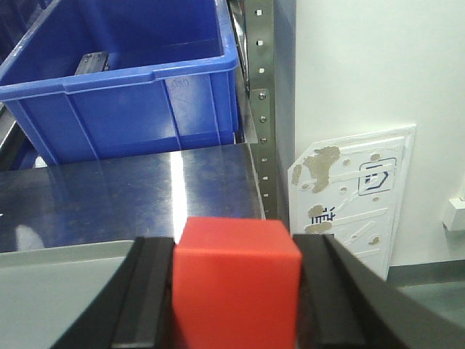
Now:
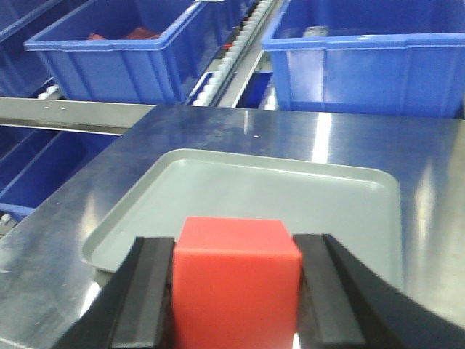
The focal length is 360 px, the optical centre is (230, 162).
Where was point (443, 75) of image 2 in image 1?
[204, 102]
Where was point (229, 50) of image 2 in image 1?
out of view
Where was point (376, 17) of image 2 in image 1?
[157, 37]
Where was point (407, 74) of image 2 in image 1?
[170, 106]
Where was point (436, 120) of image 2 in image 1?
[210, 149]
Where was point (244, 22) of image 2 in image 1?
hidden
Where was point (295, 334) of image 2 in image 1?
moved
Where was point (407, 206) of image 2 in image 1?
hidden
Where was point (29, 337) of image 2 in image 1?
out of view
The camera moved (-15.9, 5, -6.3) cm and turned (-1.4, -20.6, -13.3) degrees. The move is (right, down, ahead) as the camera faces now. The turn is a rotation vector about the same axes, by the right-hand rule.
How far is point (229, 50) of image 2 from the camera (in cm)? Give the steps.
In image 1: out of view, so can't triangulate
Estimated depth ≈ 94.9 cm
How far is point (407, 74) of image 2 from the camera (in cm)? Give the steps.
In image 1: (170, 106)
Lens distortion: small
Corrected for the turn = (170, 106) rotated by (1.4, 20.6, 13.3) degrees = (316, 99)
Disparity in x = 316 - 407 = -91 px
Pixels from centre = 316 - 230 = 86 px
Depth = (focal length × move right - pixels from centre × move ahead) / disparity = (360 × (-15.9) - 86 × (-6.3)) / (-91) = (-5724 - (-541.8)) / (-91) = -5182.2 / (-91) = 56.9 cm
